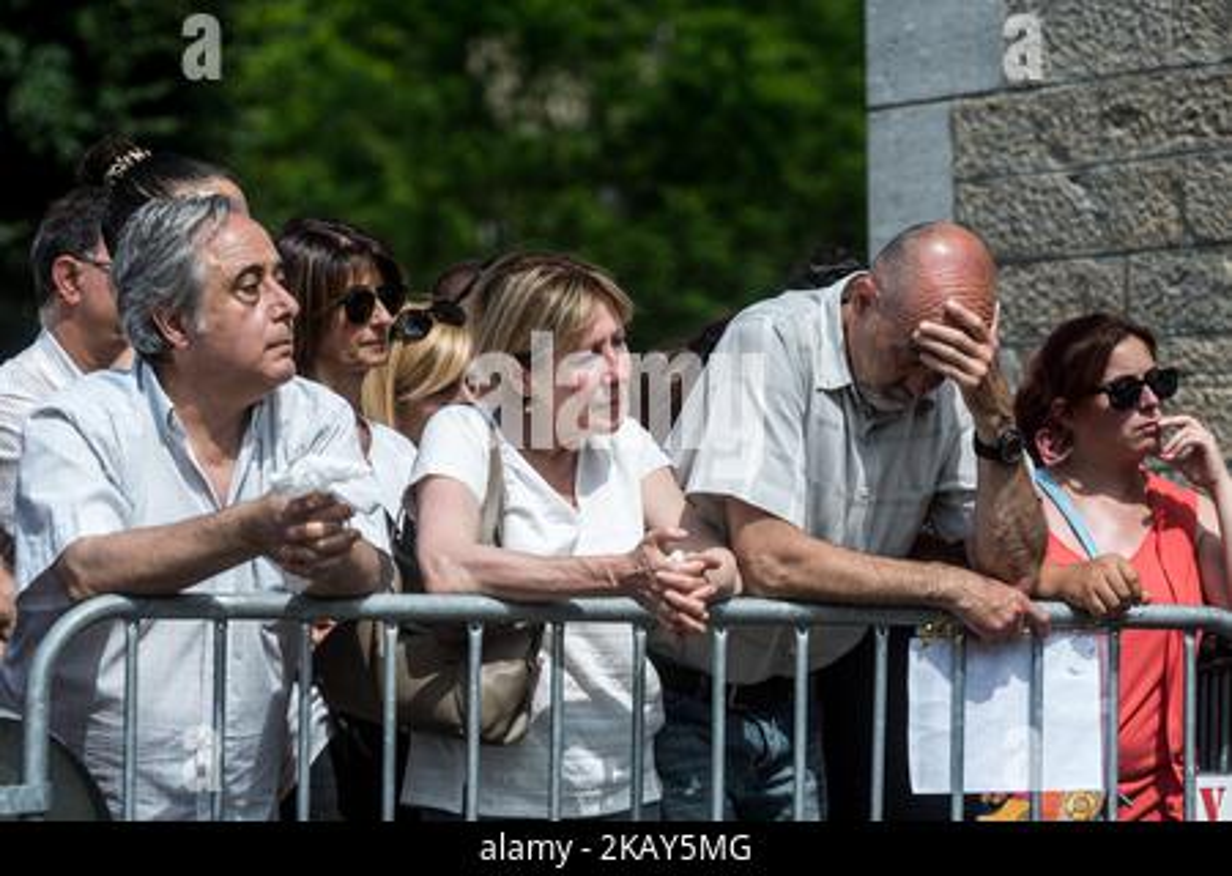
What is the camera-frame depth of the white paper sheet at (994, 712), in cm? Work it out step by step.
Edge pixels: (908, 712), (1103, 712)
Real span parallel to the image plane ~ 35.9 cm
Apparent span = 1103 - 908 = 195 px
Focal length ~ 5040 px
Depth = focal length * real span / apparent span = 5040 * 35.9 / 195 = 927.9 cm
